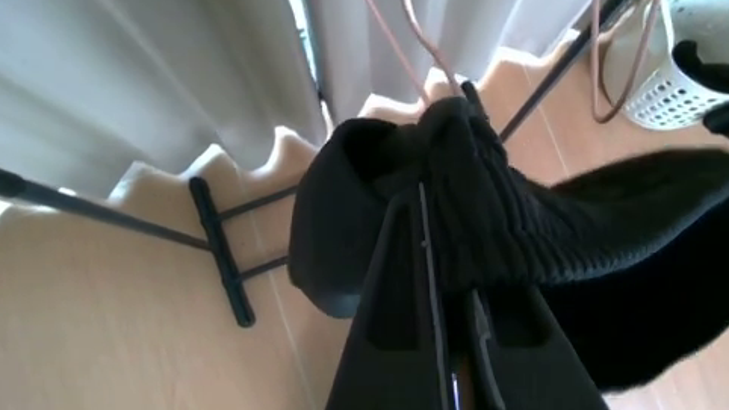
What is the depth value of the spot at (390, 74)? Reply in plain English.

The distance between the lens and the spot at (390, 74) is 46.3 in.

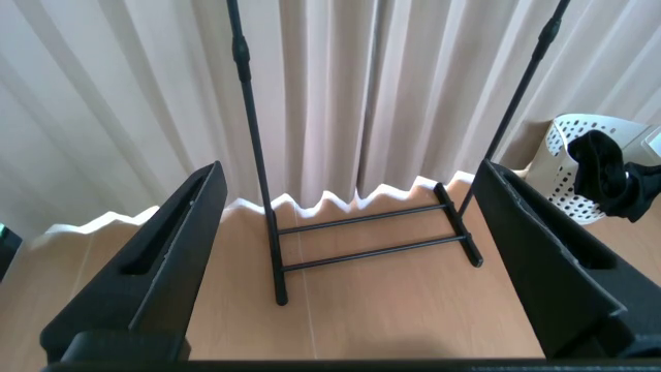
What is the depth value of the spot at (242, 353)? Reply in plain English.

The distance between the lens and the spot at (242, 353) is 42.3 in.

